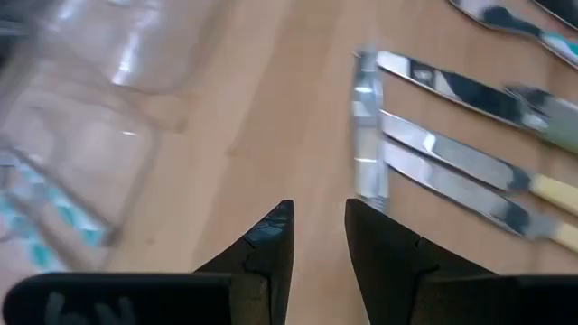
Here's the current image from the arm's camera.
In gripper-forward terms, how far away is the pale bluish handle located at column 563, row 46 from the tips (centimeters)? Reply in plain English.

Measured along the approach axis, the fingertips are short of the pale bluish handle located at column 563, row 46 by 10 cm.

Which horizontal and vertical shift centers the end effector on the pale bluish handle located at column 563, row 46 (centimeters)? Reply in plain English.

Aiming the tool tip at the pale bluish handle located at column 563, row 46 without moving forward requires 16 cm to the right and 6 cm up.

